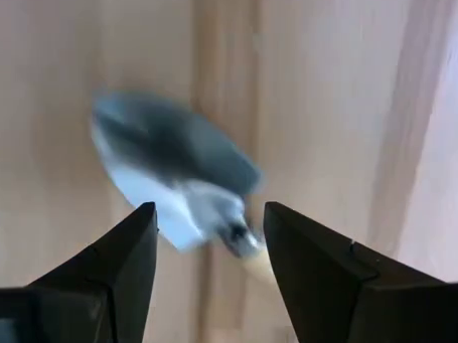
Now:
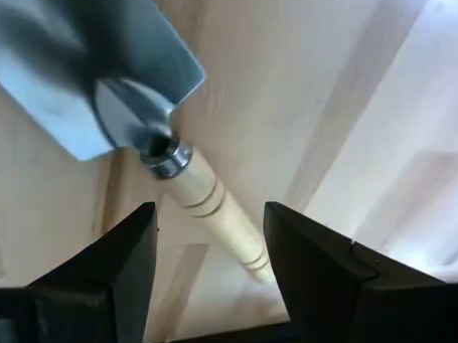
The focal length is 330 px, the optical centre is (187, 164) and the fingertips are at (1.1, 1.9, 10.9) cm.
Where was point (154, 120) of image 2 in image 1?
[229, 213]
